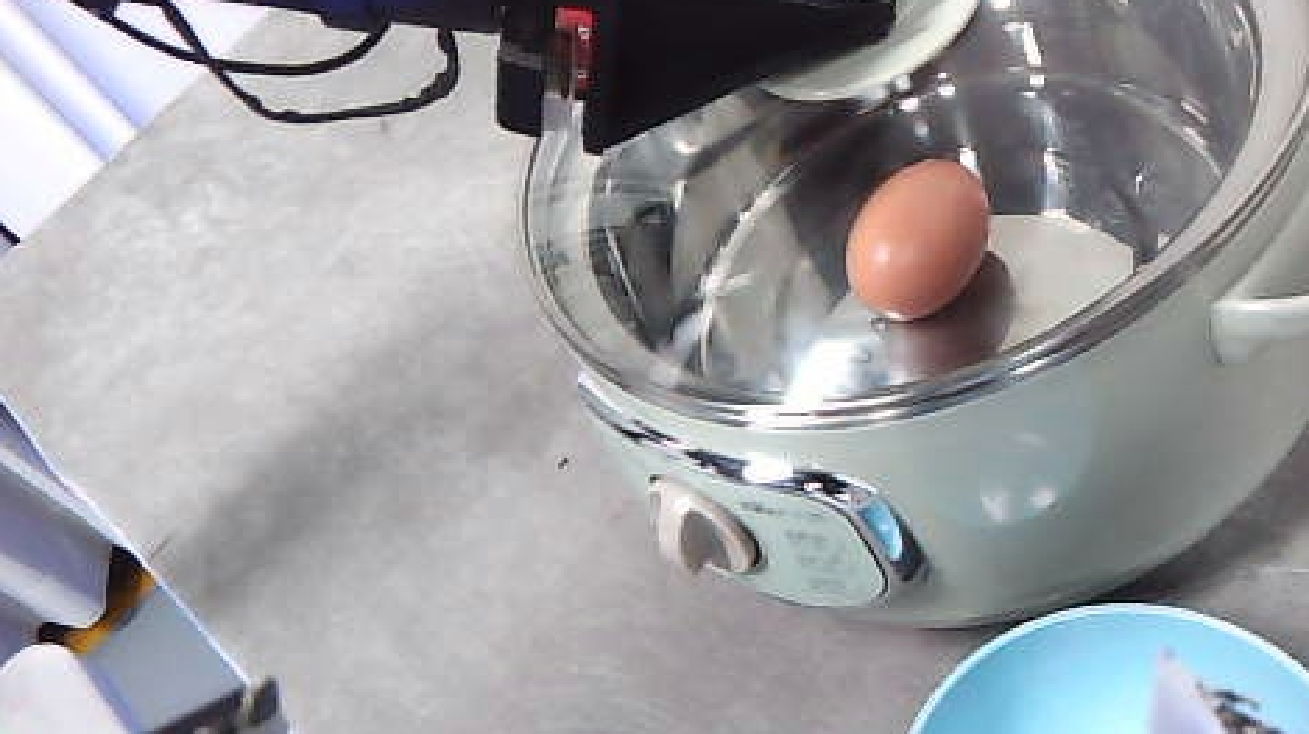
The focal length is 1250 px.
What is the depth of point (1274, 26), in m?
0.330
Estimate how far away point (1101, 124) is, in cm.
44.2
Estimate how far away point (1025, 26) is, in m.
0.434
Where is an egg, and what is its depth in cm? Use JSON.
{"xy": [922, 235], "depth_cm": 40.3}
